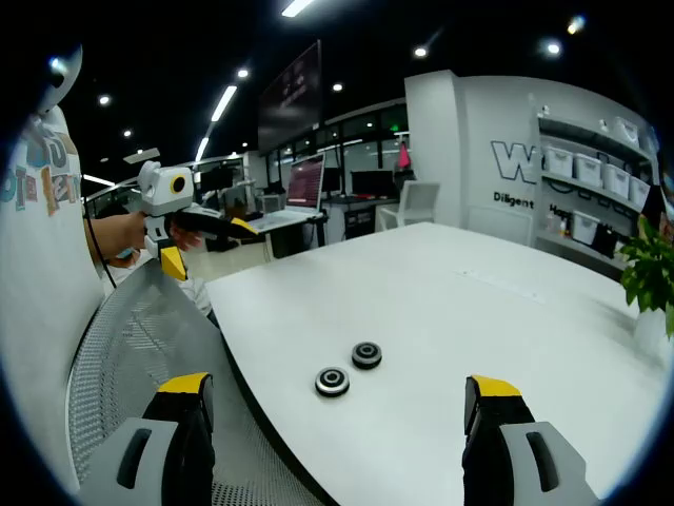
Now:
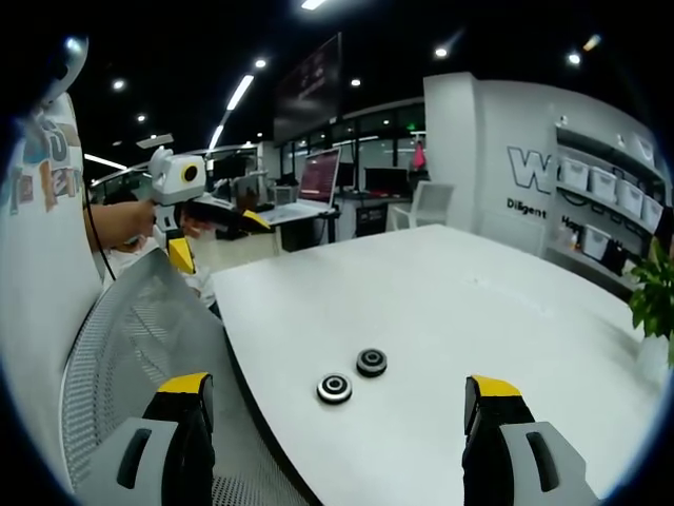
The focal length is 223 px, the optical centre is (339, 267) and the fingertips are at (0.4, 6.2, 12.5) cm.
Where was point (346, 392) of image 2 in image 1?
[344, 384]
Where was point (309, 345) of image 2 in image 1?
[304, 343]
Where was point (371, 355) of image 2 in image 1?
[365, 348]
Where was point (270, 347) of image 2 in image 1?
[267, 348]
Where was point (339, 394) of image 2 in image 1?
[337, 387]
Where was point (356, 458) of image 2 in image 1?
[357, 448]
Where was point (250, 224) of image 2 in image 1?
[239, 231]
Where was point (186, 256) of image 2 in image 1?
[179, 265]
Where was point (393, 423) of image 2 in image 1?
[391, 412]
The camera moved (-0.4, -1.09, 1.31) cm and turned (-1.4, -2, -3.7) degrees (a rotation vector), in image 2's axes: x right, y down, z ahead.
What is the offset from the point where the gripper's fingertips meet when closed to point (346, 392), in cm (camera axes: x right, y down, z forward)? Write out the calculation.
In image 1: (344, 384)
Lens distortion: too large to triangulate
Depth ≈ 23.5 cm
Right of the camera ≈ 0.8 cm
Down from the camera ≈ 14.7 cm
From the fingertips = (right, down, depth) - fingertips = (0.8, 14.7, 23.5) - (0.4, 6.2, 12.5) = (0.4, 8.5, 11.0) cm
Would closing now pinch that exact spot? no
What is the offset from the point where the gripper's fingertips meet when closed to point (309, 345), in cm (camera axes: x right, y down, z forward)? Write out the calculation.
In image 1: (304, 343)
Lens distortion: too large to triangulate
Depth ≈ 33.4 cm
Right of the camera ≈ -4.8 cm
Down from the camera ≈ 12.2 cm
From the fingertips = (right, down, depth) - fingertips = (-4.8, 12.2, 33.4) - (0.4, 6.2, 12.5) = (-5.2, 6.0, 20.9) cm
Would closing now pinch that exact spot? no
